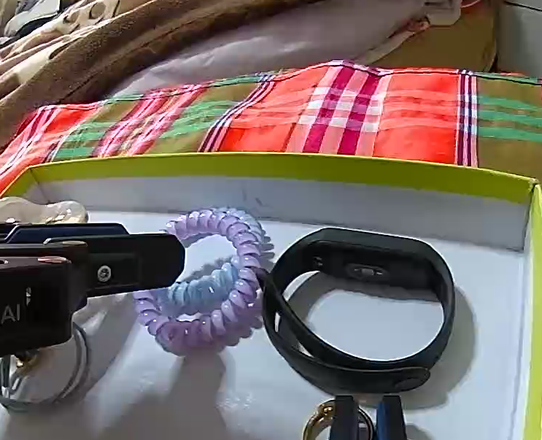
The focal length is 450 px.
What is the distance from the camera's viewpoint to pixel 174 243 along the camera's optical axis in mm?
157

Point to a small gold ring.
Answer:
[318,419]

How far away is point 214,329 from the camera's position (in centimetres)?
15.6

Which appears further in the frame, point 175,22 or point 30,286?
point 175,22

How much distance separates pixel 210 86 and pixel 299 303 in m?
0.216

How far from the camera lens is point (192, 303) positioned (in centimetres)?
16.6

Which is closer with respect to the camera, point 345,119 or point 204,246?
point 204,246

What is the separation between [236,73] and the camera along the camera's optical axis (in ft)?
1.669

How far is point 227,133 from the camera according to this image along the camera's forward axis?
0.251 m

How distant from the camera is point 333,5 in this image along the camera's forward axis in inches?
21.03

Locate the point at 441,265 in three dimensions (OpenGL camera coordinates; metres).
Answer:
(0.054, -0.014, -0.135)

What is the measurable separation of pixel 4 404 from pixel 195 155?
137mm

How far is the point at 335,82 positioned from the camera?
0.261m

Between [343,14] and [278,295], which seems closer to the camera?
[278,295]

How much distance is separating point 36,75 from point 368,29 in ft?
1.422

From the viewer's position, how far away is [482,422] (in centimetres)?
10.9

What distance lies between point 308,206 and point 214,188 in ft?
0.149

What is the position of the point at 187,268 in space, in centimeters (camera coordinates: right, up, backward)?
(-3.6, -2.0, -18.7)
